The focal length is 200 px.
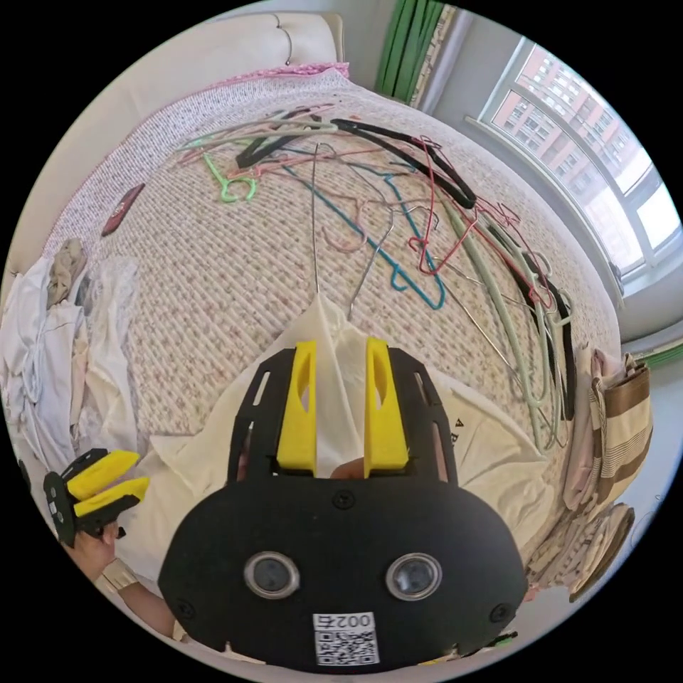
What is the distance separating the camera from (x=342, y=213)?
0.831ft

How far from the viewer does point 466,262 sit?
26.2 centimetres

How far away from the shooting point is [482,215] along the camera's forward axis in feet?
0.950

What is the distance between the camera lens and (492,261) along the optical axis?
27.0 cm

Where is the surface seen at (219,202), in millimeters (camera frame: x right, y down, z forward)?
(-206, -235, 238)

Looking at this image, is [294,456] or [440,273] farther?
[440,273]

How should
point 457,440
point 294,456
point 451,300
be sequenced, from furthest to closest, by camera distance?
point 451,300 → point 457,440 → point 294,456

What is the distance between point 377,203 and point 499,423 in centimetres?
37.9

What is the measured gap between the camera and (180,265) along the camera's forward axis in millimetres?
212

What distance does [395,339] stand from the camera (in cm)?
22.6

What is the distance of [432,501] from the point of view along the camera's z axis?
4.2 centimetres

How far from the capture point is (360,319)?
22.6 cm

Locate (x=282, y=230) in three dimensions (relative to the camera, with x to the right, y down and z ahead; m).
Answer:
(-0.085, -0.155, 0.237)

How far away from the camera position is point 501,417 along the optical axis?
218 mm

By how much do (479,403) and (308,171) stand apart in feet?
1.492

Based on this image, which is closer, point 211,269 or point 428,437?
point 428,437

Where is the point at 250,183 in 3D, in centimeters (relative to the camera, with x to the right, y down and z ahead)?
(-16.0, -27.5, 25.0)

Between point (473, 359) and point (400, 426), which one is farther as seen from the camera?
point (473, 359)

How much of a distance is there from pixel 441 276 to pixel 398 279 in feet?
0.229

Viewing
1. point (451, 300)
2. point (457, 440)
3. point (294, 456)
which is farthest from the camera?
point (451, 300)

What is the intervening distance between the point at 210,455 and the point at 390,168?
0.541 metres

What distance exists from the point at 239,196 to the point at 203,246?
0.108 meters

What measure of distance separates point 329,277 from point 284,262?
61mm
